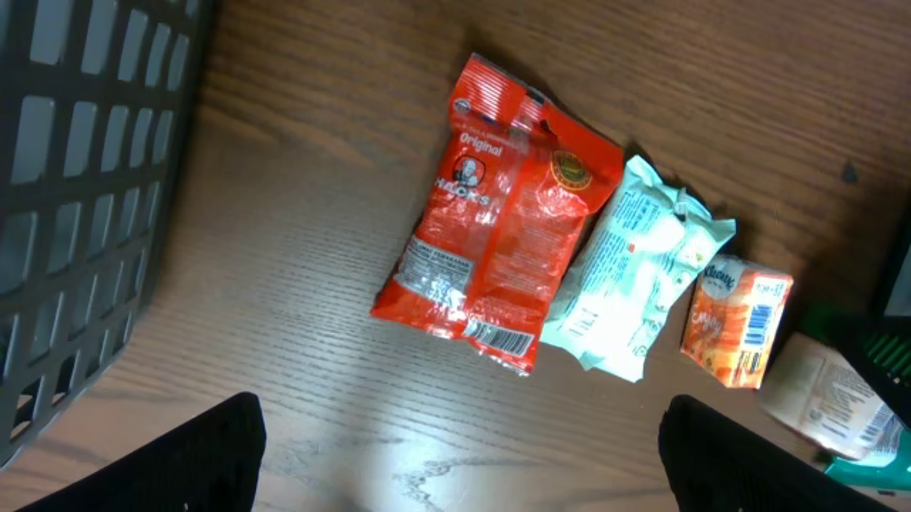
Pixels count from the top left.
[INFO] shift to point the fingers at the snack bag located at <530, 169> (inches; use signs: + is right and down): (+1.6, -0.1)
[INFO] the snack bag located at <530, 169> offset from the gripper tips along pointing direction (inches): 7.2
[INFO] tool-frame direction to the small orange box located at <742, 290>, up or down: down
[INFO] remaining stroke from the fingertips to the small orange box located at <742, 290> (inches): 6.5
